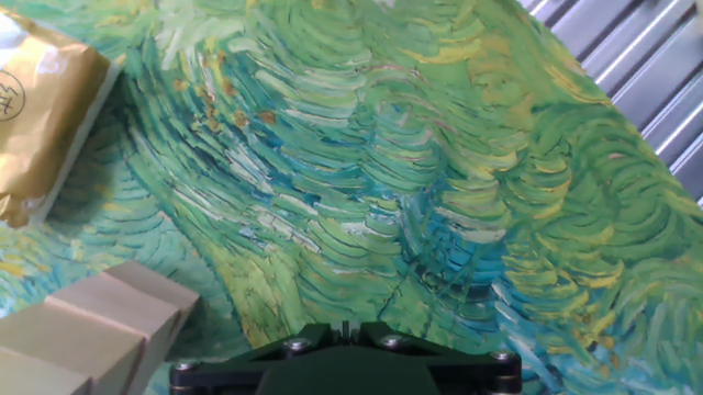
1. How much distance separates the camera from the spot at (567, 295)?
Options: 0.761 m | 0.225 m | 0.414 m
0.414 m
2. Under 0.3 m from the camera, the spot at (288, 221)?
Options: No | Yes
No
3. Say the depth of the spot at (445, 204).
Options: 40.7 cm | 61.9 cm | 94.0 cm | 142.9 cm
40.7 cm
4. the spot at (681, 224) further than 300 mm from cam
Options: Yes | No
Yes
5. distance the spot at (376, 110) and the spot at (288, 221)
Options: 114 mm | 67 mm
114 mm
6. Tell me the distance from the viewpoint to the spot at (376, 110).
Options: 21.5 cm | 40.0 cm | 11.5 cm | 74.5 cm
40.0 cm
